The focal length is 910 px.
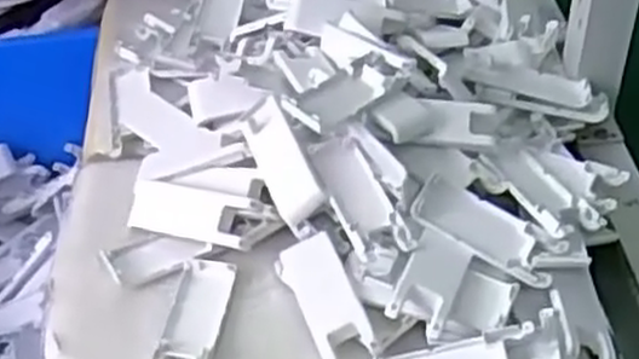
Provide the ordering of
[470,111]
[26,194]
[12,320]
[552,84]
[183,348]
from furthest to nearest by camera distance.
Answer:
[26,194], [12,320], [552,84], [470,111], [183,348]

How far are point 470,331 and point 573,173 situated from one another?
0.522ft

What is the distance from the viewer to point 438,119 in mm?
670

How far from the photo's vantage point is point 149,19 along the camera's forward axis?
0.86 meters

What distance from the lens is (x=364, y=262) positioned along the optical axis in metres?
0.61

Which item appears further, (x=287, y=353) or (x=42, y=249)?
(x=42, y=249)

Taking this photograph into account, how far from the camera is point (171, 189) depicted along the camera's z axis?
0.68 meters

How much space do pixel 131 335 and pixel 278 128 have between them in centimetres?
18.7

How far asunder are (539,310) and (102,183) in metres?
0.35

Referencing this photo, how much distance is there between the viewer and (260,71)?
2.371 ft

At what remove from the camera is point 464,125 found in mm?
671

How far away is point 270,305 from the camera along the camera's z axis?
63.8 cm

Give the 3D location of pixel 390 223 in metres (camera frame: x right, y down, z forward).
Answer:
(0.049, 0.030, 0.626)

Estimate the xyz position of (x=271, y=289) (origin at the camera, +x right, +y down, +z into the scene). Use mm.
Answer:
(-34, 79, 648)

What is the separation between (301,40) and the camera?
75.1 cm

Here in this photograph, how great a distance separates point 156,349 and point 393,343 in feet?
0.51

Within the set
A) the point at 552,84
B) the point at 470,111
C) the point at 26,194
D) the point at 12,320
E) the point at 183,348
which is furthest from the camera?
the point at 26,194

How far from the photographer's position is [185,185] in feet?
2.23

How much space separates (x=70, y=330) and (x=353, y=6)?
338mm

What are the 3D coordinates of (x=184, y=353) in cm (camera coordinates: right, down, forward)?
(-9.0, 11.6, 60.2)

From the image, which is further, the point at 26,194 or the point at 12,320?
the point at 26,194

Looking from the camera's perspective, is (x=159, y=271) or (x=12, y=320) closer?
(x=159, y=271)

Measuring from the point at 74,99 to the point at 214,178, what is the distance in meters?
0.39
